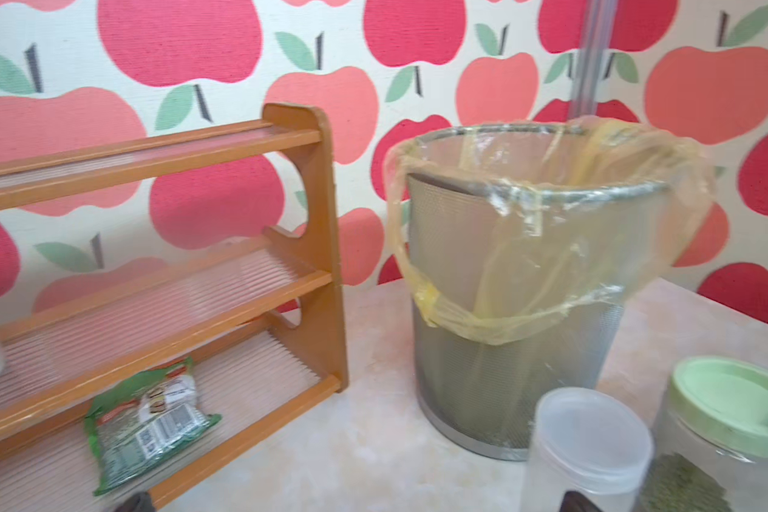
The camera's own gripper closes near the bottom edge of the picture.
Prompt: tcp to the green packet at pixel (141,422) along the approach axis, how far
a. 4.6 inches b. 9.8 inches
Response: b

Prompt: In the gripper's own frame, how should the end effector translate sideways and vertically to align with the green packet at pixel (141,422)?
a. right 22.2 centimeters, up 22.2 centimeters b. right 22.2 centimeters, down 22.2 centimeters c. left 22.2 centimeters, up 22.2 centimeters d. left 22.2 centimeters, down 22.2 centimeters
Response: d

